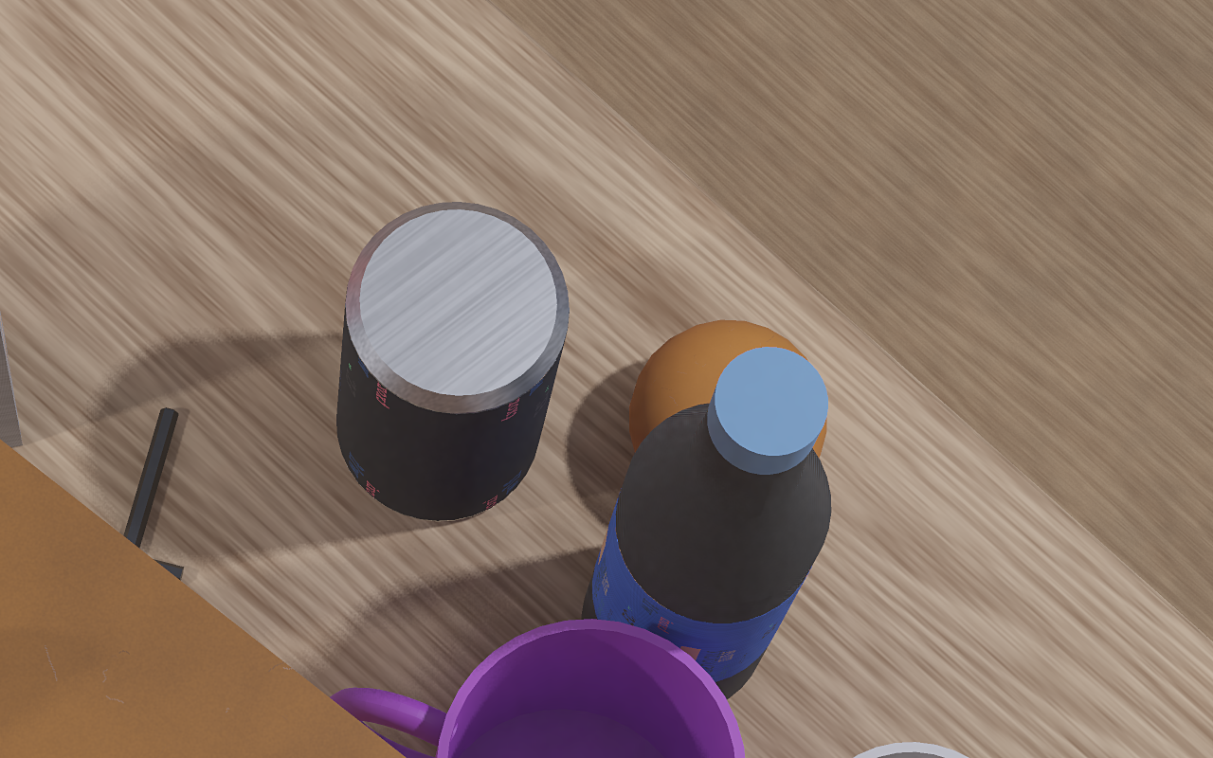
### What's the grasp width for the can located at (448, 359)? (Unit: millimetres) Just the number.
65

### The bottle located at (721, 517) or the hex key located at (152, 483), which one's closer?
bottle

